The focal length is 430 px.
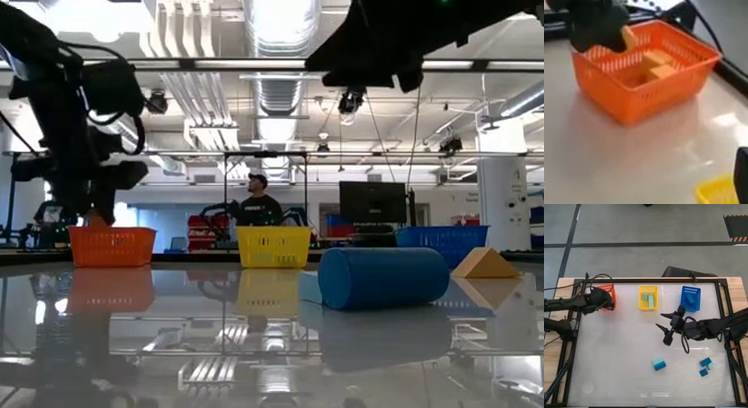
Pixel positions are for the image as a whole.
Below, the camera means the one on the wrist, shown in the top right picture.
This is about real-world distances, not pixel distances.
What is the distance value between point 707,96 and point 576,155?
20.2 cm

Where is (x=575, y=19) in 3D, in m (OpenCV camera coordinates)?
(-0.062, -0.072, 0.369)

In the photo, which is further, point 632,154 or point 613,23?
point 632,154

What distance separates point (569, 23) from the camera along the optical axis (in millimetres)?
374

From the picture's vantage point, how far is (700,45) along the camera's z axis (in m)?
0.537

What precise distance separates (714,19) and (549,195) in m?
2.601

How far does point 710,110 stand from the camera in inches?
20.57

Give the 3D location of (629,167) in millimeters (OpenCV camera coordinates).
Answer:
(-17, 64, 421)

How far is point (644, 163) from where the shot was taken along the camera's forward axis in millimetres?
430

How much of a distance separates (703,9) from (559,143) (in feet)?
8.677

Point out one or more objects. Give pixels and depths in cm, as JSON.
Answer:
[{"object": "orange bin", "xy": [645, 68], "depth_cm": 54.7}]

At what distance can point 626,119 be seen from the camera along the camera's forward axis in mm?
464

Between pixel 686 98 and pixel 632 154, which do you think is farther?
pixel 686 98

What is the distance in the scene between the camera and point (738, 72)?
22.86 inches

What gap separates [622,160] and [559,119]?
0.294ft

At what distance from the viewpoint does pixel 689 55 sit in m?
0.549

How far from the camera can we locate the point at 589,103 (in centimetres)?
49.8

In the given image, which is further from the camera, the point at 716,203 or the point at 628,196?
the point at 628,196
